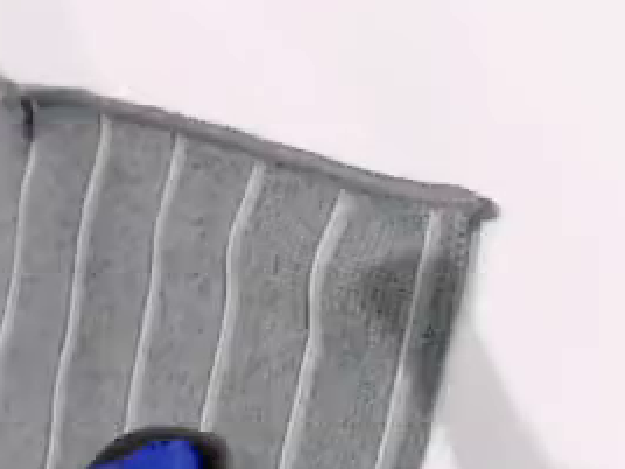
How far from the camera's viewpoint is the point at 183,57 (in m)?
0.196

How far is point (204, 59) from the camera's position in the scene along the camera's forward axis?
0.638ft

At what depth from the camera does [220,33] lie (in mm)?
193

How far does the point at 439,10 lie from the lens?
0.567 feet
